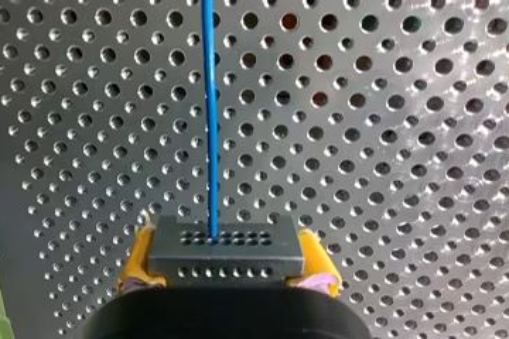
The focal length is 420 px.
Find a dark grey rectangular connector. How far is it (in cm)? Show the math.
Pixel: (253, 256)
Edges: (150, 250), (301, 250)
Span in pixels = 301 - 150 = 151 px
Real span ~ 4.0 cm
Distance = focal length * real span / span in pixels = 420 * 4.0 / 151 = 11.1 cm
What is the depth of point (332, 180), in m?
0.262
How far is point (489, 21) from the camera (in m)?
0.208
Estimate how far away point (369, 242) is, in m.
0.277
